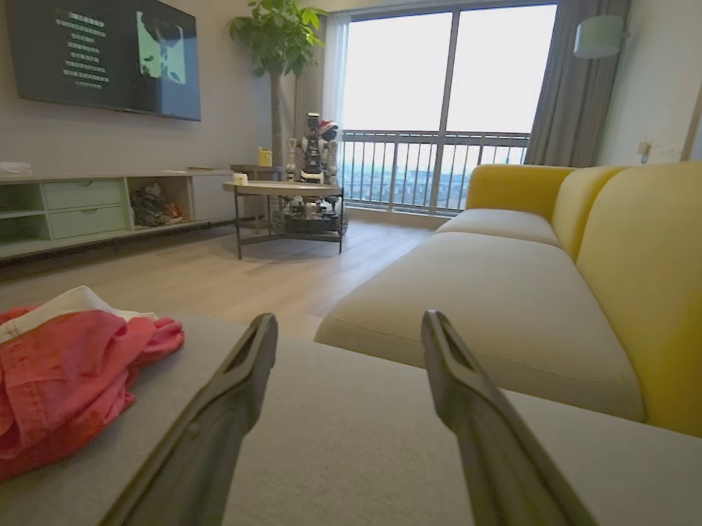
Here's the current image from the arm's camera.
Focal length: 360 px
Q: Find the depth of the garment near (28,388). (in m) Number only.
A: 0.25
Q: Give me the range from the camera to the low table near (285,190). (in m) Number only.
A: 2.24
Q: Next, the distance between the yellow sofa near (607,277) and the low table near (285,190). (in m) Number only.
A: 1.74
